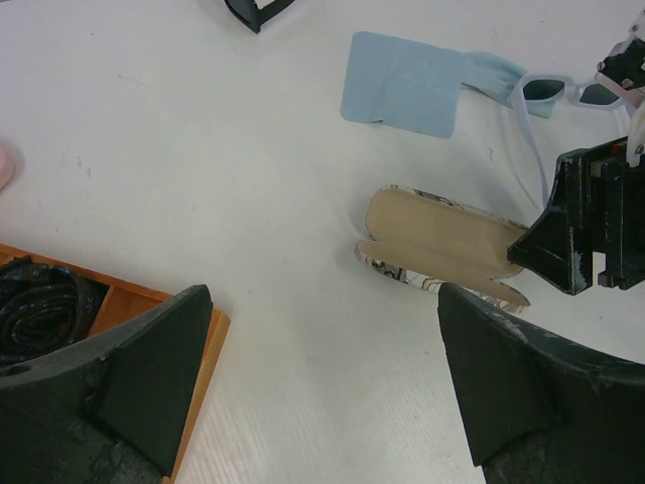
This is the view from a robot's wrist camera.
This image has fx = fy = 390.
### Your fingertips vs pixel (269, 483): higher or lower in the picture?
higher

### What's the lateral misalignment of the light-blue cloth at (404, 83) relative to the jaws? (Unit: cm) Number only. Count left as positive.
-9.4

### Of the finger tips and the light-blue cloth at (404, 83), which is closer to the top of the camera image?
the light-blue cloth at (404, 83)

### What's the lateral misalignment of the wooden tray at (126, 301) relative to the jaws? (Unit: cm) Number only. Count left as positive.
16.8

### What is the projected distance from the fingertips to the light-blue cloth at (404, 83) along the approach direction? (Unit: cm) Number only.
35.4

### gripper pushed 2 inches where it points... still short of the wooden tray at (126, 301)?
yes

